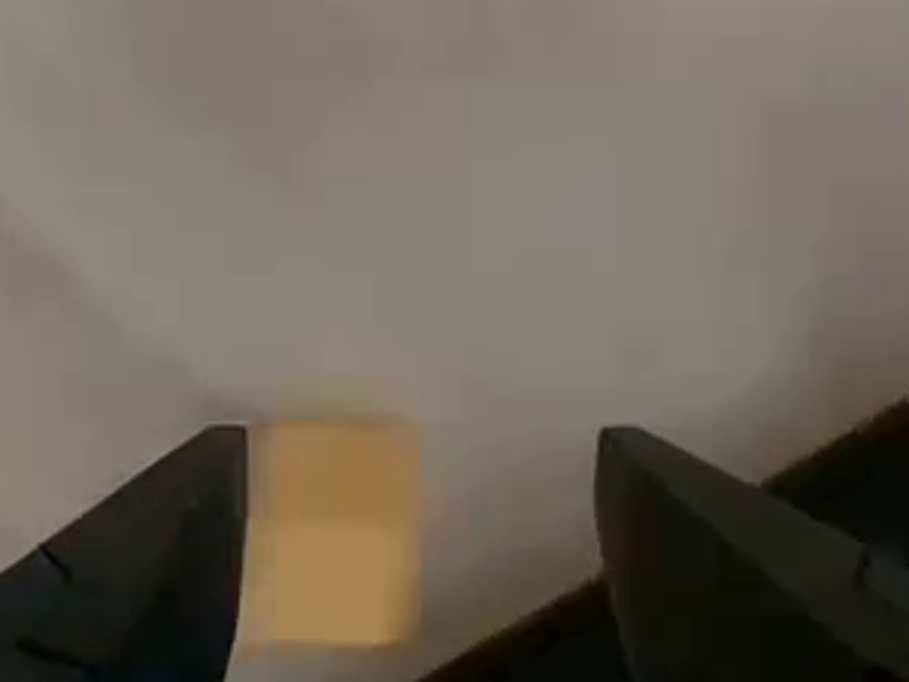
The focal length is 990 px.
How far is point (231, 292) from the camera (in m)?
0.18
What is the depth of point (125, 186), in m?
0.17
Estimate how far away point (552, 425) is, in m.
0.20
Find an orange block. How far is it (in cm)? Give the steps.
Location: (337, 534)
Opposite edges: (330, 416), (330, 647)
Size in the image = 647 - 416 = 231 px
Real size ≈ 4.4 cm
Depth = focal length · real size / size in the image = 990 · 4.4 / 231 = 18.9 cm
